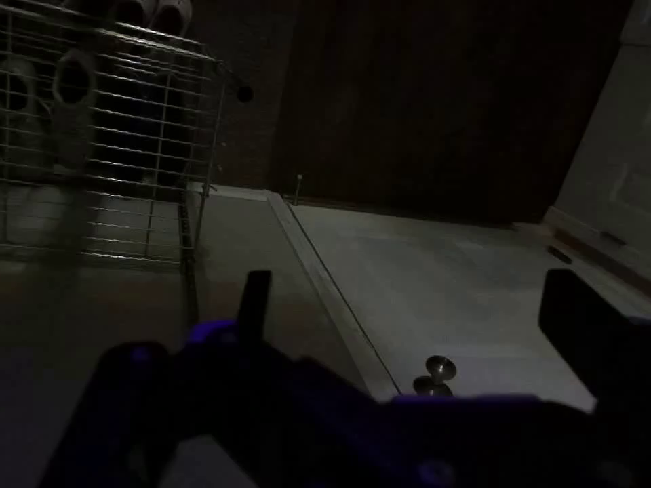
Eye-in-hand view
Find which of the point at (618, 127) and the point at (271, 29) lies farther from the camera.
the point at (618, 127)
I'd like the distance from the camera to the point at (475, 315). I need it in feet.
around 4 feet
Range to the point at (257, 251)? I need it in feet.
around 4 feet
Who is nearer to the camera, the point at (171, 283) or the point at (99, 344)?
the point at (99, 344)
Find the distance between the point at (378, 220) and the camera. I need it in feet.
around 6 feet
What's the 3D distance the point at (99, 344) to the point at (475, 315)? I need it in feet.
around 3 feet
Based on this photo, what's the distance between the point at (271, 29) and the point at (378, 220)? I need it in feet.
around 2 feet
